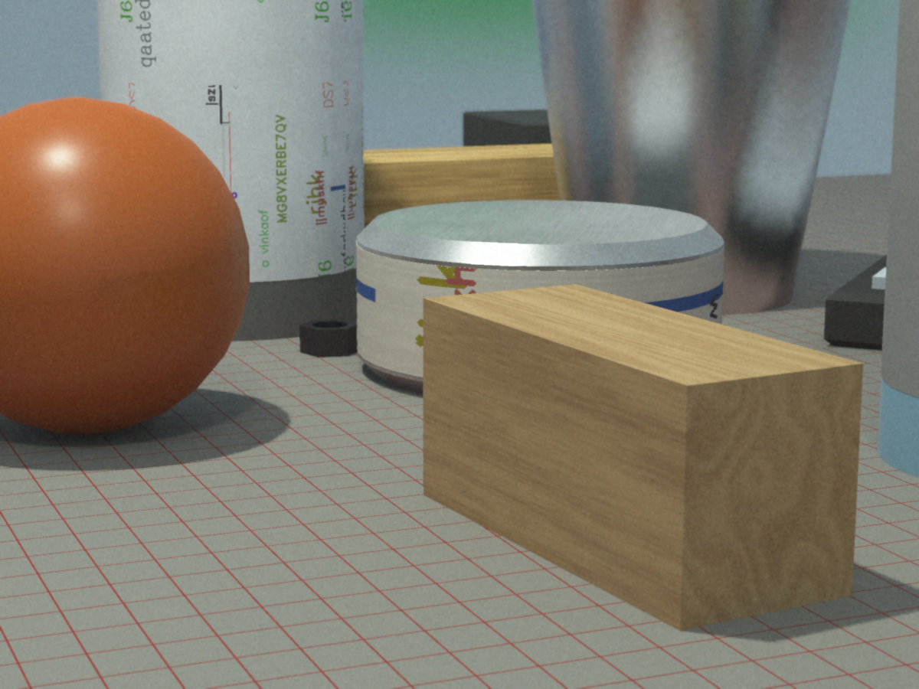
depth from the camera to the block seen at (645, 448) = 26.4 cm
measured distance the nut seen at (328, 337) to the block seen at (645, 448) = 18.9 cm
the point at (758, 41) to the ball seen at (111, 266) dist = 20.8 cm
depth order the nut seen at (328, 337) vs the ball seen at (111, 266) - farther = The nut
